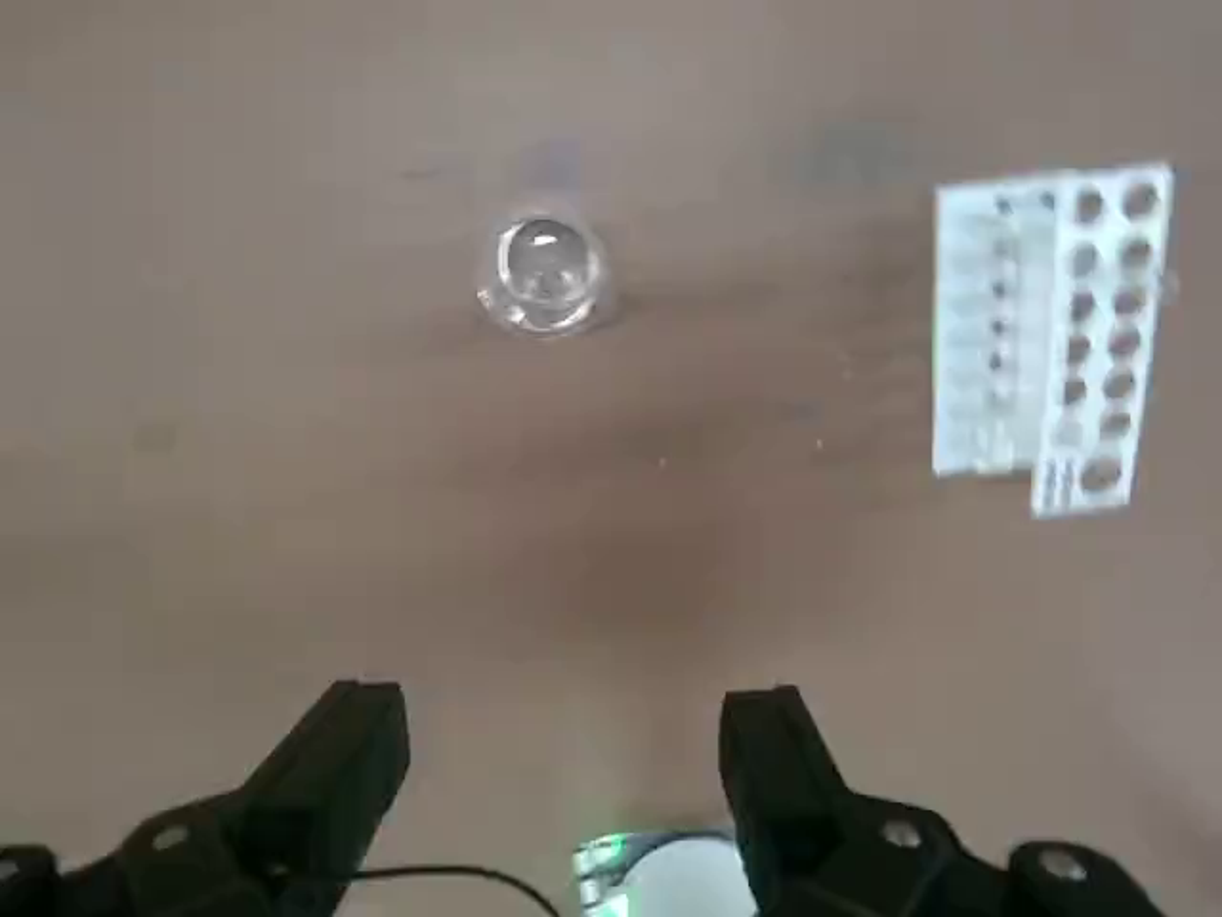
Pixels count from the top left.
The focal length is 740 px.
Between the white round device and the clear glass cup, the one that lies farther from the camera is the white round device.
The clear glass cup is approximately nine centimetres in width.
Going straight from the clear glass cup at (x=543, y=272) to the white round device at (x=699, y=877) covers fifty-seven centimetres.
